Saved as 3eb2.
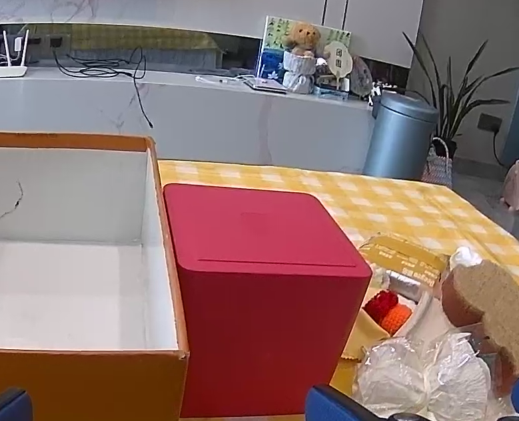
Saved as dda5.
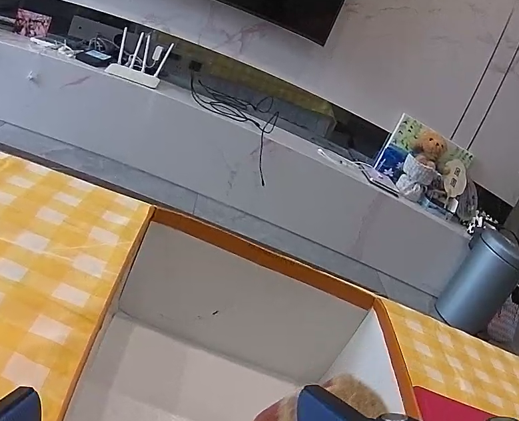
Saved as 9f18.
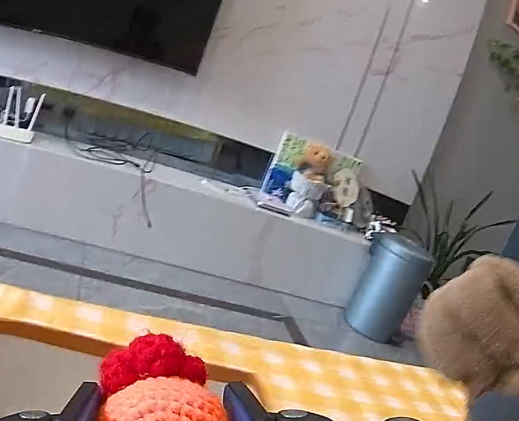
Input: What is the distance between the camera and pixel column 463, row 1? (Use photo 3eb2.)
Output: 6.8 feet
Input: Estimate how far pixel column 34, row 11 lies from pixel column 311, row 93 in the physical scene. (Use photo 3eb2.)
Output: 3.6 feet
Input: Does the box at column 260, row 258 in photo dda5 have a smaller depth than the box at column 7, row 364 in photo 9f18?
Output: no
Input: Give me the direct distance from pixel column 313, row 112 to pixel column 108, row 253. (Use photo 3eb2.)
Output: 5.0 feet
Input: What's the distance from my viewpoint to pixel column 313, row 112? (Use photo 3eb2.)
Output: 6.1 feet
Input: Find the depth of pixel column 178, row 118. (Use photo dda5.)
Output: 5.4 feet
